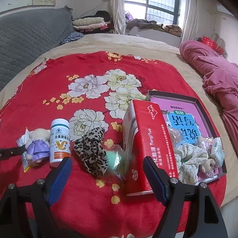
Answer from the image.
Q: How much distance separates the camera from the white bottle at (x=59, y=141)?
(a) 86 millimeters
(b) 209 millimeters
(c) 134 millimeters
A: b
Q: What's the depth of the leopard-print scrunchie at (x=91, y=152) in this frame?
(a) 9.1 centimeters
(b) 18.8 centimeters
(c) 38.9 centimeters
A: b
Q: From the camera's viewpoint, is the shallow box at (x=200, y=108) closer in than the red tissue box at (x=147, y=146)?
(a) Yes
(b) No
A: b
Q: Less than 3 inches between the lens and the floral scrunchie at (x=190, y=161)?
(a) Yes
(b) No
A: b
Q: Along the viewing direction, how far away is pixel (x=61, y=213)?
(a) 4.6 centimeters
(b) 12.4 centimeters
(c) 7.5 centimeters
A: b
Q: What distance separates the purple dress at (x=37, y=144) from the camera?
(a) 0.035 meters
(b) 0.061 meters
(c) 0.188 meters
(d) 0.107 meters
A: c
